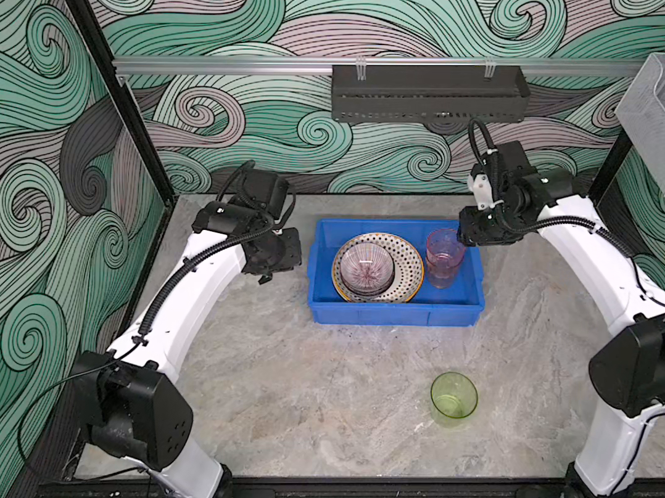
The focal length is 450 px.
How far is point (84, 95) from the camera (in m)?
0.908
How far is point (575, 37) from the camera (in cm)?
93.5
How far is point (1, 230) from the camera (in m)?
0.703
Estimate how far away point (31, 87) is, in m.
0.761
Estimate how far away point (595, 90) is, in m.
1.029
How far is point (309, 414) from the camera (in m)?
0.861
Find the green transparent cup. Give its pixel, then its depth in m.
(454, 395), 0.871 m
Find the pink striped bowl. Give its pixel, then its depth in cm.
(367, 267), 98.7 cm
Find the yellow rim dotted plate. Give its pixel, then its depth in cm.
(408, 262), 103.7 cm
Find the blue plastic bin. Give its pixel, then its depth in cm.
(328, 302), 100.5 cm
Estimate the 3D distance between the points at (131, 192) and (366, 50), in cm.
65.6
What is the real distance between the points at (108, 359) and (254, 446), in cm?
47.7
